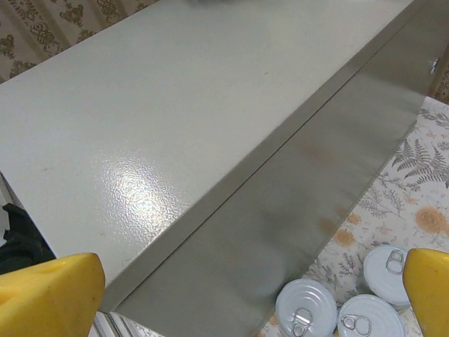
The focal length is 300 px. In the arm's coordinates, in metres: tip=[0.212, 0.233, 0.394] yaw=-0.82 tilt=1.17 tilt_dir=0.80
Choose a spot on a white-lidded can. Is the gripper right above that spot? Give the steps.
White-lidded can: at (365, 317)
Where the gripper would land: (263, 295)
Gap right in the image ≈ 0.097 m
Gap up in the image ≈ 0.051 m (measured parallel to the ground, though from here the point appears below the landing spot)
Image right, in the arm's axes = (cos(yaw), sin(yaw)) = (cos(-0.82), sin(-0.82)) = (0.682, -0.731)
Image up, in the arm's axes = (-sin(yaw), cos(yaw)) = (0.731, 0.682)
Move = gap right × image right + gap up × image up = 0.097 × (0.682, -0.731) + 0.051 × (0.731, 0.682) = (0.103, -0.036) m
Target = tip + move = (0.212, 0.233) + (0.103, -0.036) = (0.315, 0.197) m
Distance to move = √(0.103² + (-0.036)²) = 0.109 m
Lined up (within 0.02 m)? 0.109 ≥ 0.02, so no
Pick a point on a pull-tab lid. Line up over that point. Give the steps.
Pull-tab lid: at (305, 306)
Where the gripper would land: (263, 295)
Gap right in the image ≈ 0.028 m
Gap up in the image ≈ 0.067 m (measured parallel to the ground, though from here the point appears below the landing spot)
Image right, in the arm's axes = (cos(yaw), sin(yaw)) = (cos(-0.82), sin(-0.82)) = (0.682, -0.731)
Image up, in the arm's axes = (-sin(yaw), cos(yaw)) = (0.731, 0.682)
Move = gap right × image right + gap up × image up = 0.028 × (0.682, -0.731) + 0.067 × (0.731, 0.682) = (0.068, 0.025) m
Target = tip + move = (0.212, 0.233) + (0.068, 0.025) = (0.280, 0.258) m
Distance to move = √(0.068² + 0.025²) = 0.072 m
Already lined up (within 0.02 m)? 0.072 ≥ 0.02, so no
